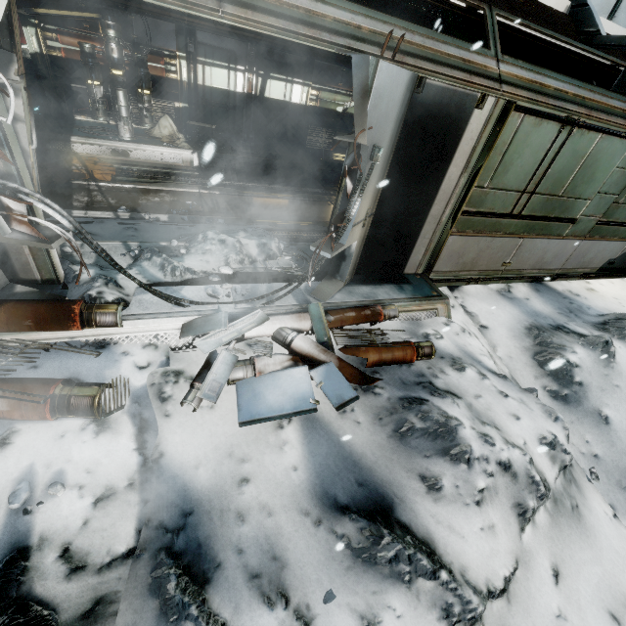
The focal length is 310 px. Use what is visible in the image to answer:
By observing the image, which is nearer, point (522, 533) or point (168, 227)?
point (522, 533)

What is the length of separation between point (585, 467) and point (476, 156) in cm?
443

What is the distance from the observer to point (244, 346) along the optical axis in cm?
386

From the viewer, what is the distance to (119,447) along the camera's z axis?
2709 millimetres

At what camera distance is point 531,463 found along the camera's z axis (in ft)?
9.80

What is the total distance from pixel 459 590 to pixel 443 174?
15.3 ft

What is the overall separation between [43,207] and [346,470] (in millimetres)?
3585

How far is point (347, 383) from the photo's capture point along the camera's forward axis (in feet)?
11.3

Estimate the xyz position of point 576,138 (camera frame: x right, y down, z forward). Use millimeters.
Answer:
(3948, -2615, 4688)

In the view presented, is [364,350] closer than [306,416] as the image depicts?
No

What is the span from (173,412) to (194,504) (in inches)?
34.5

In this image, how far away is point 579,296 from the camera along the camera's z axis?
6816 mm

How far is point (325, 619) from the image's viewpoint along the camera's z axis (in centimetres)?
213

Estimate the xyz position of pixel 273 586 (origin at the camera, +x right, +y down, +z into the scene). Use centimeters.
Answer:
(-28, 193, 221)

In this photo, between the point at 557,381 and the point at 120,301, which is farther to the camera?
the point at 557,381

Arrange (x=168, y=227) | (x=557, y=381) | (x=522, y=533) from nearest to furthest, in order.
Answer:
(x=522, y=533), (x=557, y=381), (x=168, y=227)

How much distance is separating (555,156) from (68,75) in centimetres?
1164

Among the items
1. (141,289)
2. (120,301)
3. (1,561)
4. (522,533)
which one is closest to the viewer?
(1,561)

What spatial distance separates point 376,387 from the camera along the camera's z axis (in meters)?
3.61

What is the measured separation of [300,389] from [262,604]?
167cm

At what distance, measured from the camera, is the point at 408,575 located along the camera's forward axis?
2.25m

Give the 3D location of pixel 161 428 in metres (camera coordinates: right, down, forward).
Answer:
(-1.45, 1.11, 3.01)

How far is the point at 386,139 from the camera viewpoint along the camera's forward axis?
3.52 m
